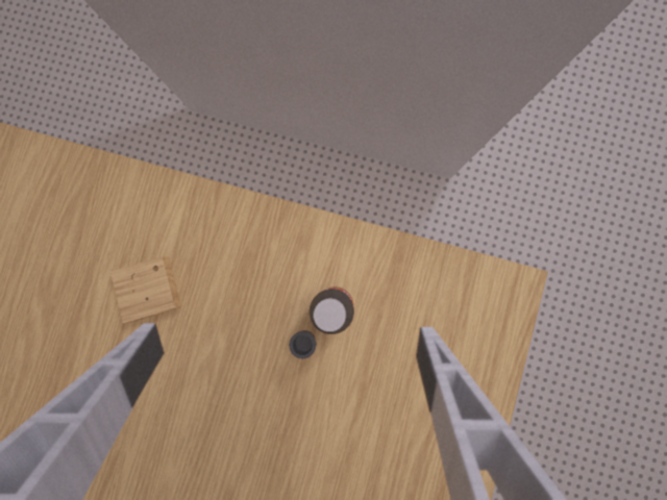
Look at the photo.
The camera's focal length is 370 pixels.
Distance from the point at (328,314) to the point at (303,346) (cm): 13.4
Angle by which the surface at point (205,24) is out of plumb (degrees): 0
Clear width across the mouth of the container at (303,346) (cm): 2.4
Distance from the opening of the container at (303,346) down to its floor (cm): 1.7
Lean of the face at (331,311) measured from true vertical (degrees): 90
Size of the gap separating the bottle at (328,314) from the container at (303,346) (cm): 2.0
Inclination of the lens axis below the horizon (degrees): 85
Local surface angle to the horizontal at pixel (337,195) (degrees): 0
